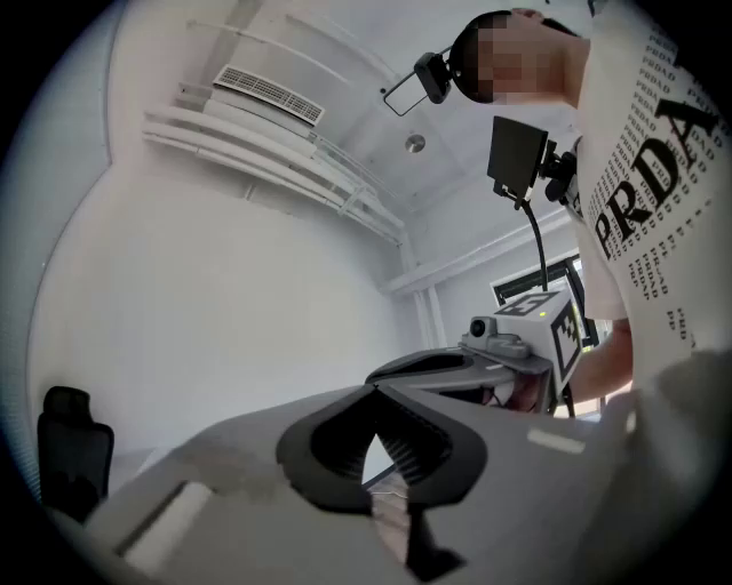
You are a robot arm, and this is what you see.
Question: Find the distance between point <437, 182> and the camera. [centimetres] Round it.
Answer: Close to 215 centimetres.

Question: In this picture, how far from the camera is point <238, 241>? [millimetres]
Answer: Its depth is about 1222 millimetres.

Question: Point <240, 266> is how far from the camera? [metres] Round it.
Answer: Its depth is about 1.19 metres.

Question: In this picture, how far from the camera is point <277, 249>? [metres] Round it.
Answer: 1.46 metres.

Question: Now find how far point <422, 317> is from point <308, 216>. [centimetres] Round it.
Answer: That's roughly 184 centimetres.

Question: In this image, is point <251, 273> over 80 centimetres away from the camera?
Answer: yes

